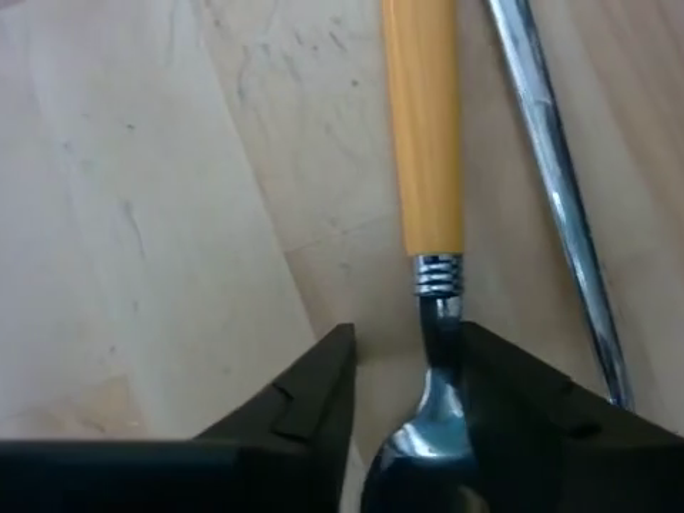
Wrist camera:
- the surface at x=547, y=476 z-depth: 2.4 in.
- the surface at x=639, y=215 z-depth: 4.3 in.
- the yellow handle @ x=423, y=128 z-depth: 3.8 in.
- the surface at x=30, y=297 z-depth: 4.2 in.
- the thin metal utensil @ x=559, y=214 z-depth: 4.2 in.
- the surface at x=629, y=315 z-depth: 4.2 in.
